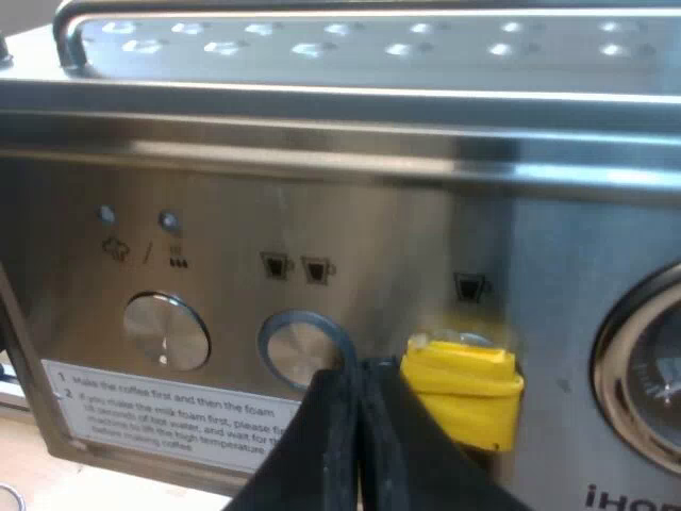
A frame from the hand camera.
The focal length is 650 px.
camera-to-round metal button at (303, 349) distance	13 cm.
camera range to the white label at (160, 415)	15 cm.
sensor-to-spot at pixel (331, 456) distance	8 cm.
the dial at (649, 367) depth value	11 cm.
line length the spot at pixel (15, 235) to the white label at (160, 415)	5 cm.
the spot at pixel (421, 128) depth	10 cm.
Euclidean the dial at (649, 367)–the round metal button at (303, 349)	6 cm.
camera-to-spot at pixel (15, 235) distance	13 cm.
